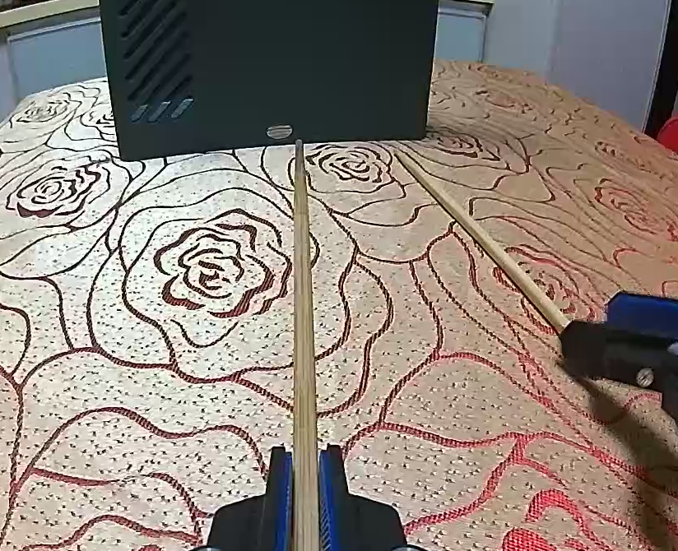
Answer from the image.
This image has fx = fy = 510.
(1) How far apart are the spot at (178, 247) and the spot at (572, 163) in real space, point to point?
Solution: 287mm
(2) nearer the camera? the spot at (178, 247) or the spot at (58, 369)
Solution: the spot at (58, 369)
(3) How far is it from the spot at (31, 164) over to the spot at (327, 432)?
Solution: 296mm
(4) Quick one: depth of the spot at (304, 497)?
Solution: 113mm
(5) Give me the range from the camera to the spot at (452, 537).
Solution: 112mm
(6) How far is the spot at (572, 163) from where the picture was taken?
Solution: 347mm
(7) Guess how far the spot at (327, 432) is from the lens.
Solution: 138mm
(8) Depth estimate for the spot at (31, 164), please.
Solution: 304mm
